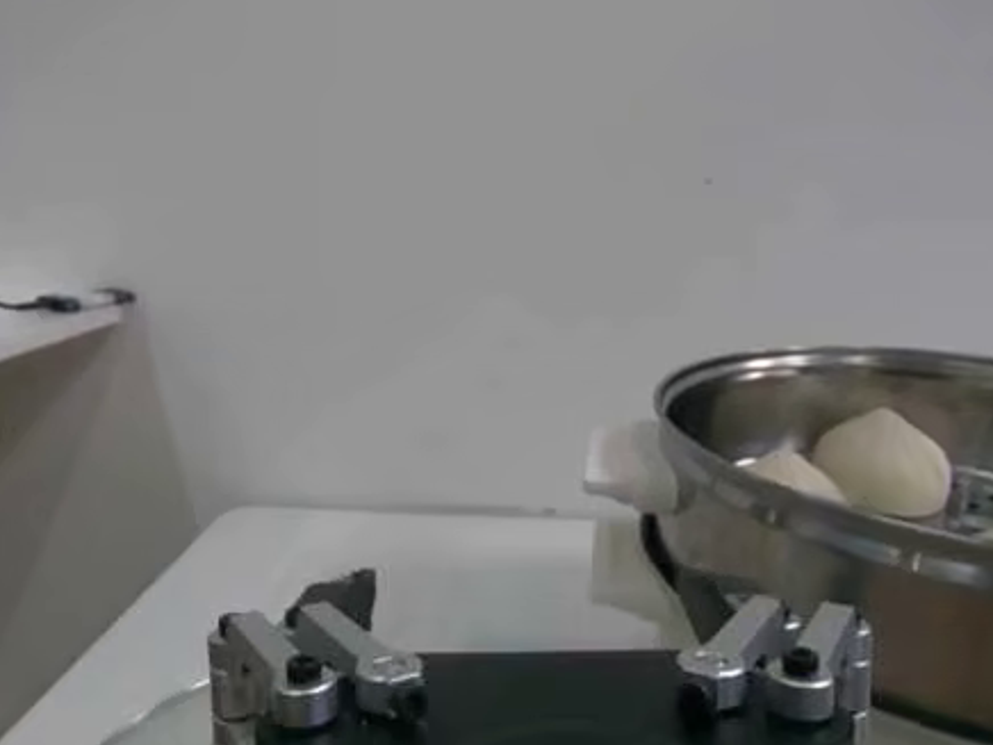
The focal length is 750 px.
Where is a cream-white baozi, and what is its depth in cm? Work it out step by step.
Location: (884, 461)
Endpoints: (843, 422), (934, 514)
Size in pixels = √((934 - 843)² + (514 - 422)²) = 129 px
True size ≈ 6.9 cm
Distance = focal length × true size / size in pixels = 750 × 6.9 / 129 = 40.1 cm
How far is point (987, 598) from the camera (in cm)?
23.7
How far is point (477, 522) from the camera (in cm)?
73.2
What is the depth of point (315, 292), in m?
0.711
